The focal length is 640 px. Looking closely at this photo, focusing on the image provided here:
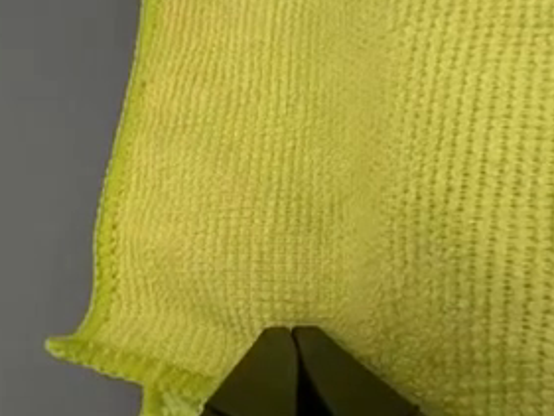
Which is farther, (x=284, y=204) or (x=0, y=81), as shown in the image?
(x=0, y=81)

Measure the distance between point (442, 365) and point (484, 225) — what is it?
2.0cm

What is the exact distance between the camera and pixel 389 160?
9.3 centimetres

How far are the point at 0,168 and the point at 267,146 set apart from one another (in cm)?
7.0

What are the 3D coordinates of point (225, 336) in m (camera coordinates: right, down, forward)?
(-0.009, 0.022, 0.106)

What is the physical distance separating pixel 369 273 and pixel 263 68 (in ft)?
0.135

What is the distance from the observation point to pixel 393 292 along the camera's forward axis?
0.091 metres

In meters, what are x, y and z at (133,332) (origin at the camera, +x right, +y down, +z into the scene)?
(-0.026, 0.022, 0.111)

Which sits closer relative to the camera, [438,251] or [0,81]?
[438,251]

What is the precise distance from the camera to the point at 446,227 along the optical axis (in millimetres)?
87

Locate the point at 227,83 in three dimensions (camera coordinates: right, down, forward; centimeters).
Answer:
(-0.9, -2.2, 11.4)

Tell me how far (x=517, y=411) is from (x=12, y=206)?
0.357ft

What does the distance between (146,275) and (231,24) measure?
0.047 meters

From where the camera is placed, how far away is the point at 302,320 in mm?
102

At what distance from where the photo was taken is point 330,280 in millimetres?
100

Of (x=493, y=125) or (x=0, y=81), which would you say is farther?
(x=0, y=81)

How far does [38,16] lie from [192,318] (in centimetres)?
8.8

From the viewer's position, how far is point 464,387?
8.6 centimetres

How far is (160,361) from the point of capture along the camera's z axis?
10.7cm

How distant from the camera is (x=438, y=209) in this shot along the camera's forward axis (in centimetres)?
8.8

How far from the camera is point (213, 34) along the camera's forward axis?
0.385 ft
